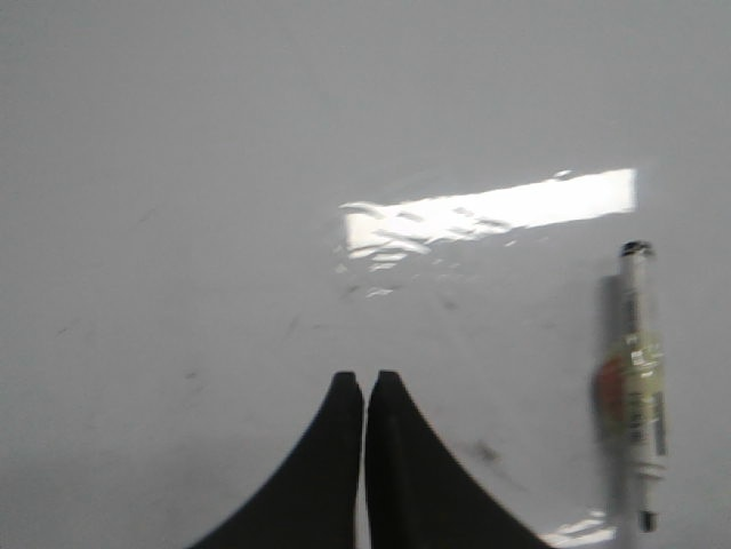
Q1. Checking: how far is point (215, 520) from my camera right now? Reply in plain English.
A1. Point (215, 520) has a depth from the camera of 24.0 cm.

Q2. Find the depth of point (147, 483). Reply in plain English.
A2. The range from the camera to point (147, 483) is 24.6 cm.

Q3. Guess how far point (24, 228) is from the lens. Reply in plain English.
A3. Point (24, 228) has a depth from the camera of 30.6 cm.

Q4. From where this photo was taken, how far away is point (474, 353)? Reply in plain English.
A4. Along the camera's viewing axis, point (474, 353) is 27.3 cm out.

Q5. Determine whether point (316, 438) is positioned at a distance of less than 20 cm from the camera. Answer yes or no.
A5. yes

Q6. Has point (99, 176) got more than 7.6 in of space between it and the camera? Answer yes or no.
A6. yes

